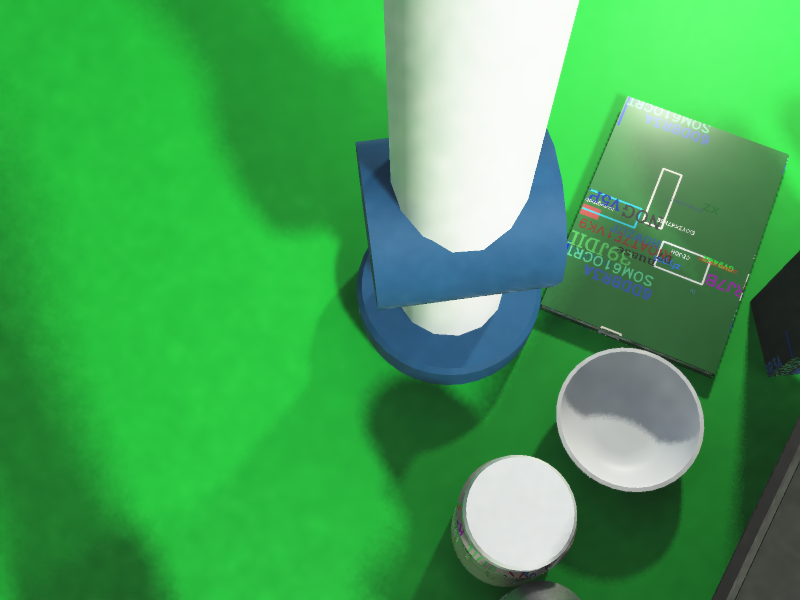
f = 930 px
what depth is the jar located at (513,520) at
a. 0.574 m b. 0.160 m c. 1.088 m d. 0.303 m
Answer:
a. 0.574 m
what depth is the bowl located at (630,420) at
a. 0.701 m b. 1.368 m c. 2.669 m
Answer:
a. 0.701 m
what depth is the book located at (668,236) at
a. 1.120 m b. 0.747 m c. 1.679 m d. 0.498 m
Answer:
b. 0.747 m
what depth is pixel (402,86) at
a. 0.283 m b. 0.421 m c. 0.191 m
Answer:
b. 0.421 m
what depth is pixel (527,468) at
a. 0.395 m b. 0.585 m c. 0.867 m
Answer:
b. 0.585 m
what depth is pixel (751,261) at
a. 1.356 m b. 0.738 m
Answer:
b. 0.738 m
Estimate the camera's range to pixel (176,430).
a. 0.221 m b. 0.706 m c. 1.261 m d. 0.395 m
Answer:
b. 0.706 m
